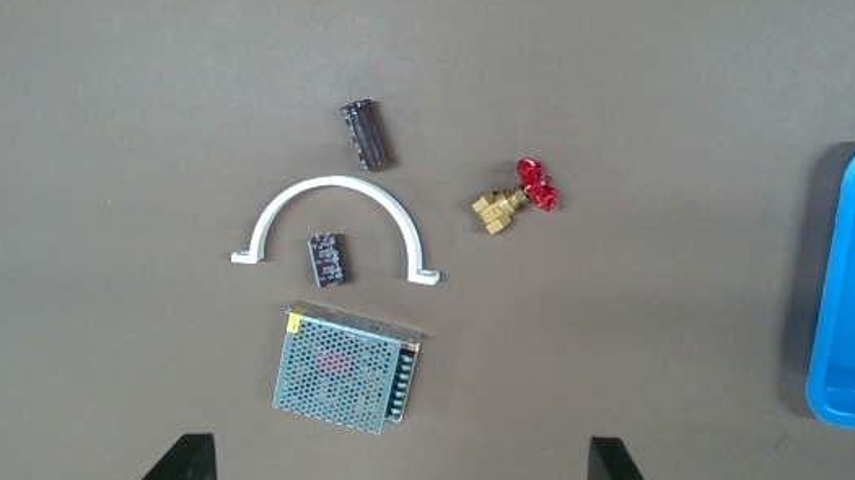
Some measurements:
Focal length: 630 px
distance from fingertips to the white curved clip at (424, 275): 42.9 cm
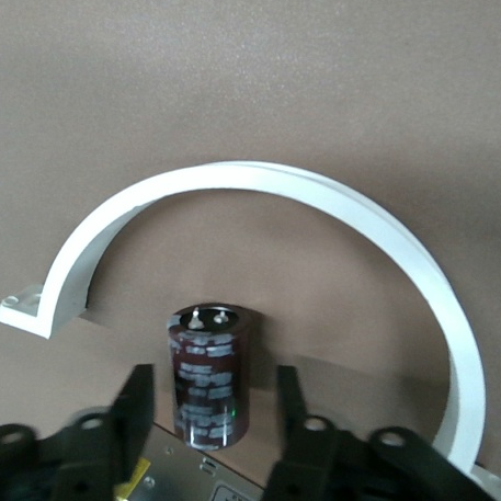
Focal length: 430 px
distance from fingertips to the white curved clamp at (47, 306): 7.4 cm
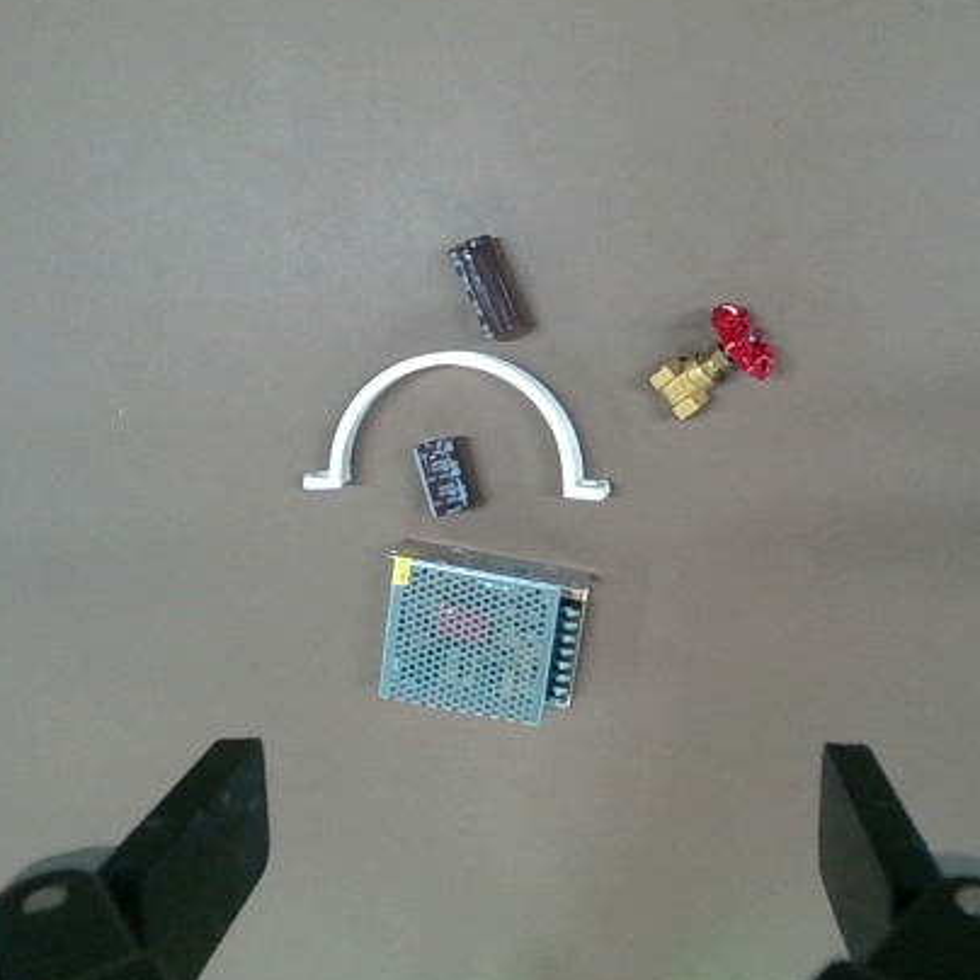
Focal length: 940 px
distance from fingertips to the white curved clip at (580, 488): 43.7 cm
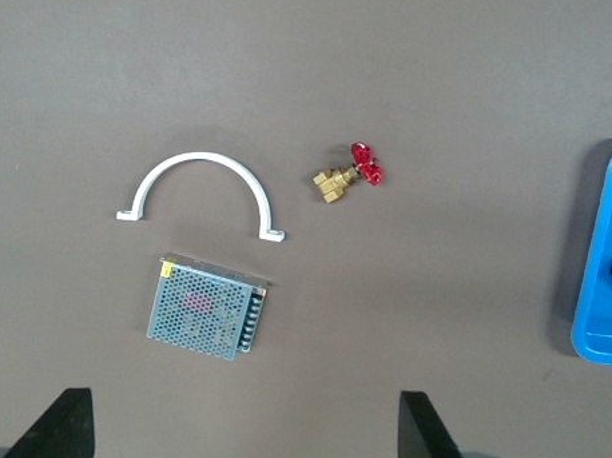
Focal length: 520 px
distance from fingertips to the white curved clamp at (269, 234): 44.4 cm
